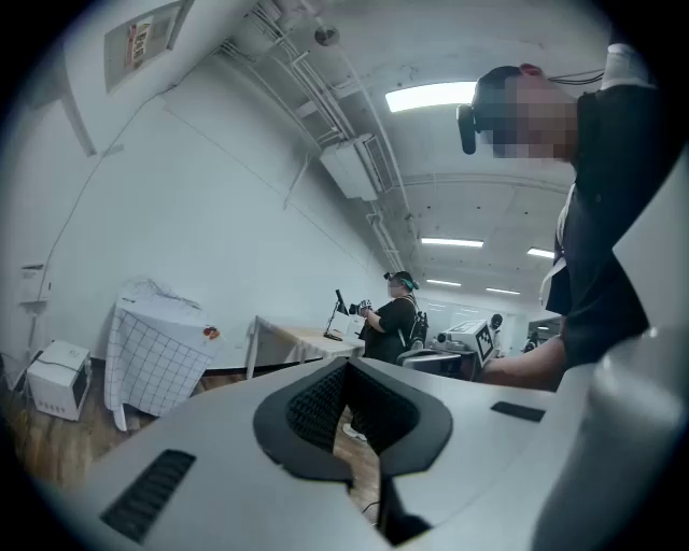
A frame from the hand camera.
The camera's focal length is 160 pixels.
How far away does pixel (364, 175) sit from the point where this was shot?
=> 2.0m
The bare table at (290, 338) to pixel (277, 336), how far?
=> 0.8m
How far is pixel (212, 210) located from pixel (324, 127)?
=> 2.0m
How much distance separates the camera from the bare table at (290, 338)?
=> 1.3m
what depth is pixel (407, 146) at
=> 1.9m
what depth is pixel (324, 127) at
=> 1.9m
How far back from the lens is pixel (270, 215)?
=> 1.7m
